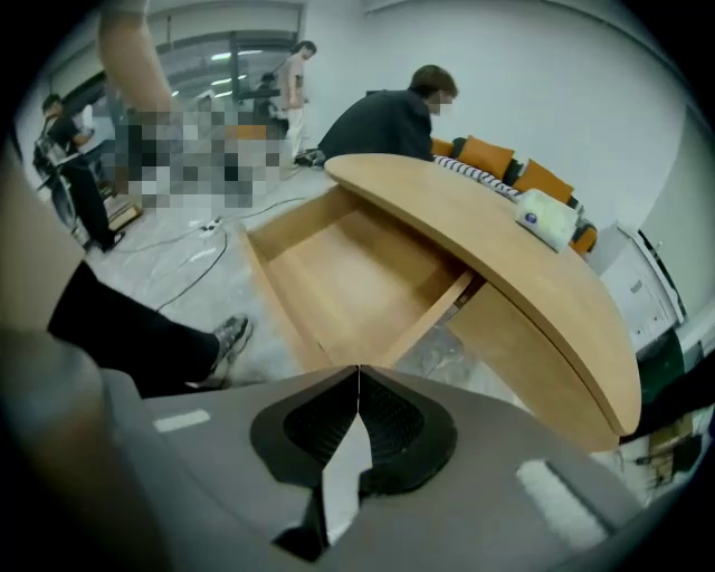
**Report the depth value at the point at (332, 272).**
~30.7 centimetres

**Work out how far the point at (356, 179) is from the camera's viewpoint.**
~28.7 centimetres

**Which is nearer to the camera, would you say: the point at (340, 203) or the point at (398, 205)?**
The point at (398, 205)

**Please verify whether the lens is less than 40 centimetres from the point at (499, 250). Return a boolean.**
True

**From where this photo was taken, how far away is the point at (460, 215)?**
~23.6 centimetres

